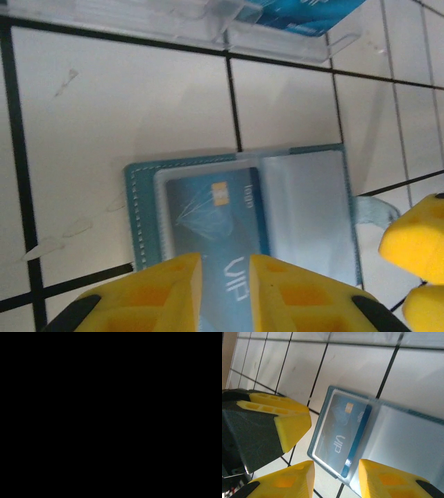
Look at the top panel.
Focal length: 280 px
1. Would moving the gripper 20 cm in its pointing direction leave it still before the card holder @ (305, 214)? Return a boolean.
false
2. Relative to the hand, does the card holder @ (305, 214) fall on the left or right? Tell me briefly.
In this image, the card holder @ (305, 214) sits on the gripper's right.
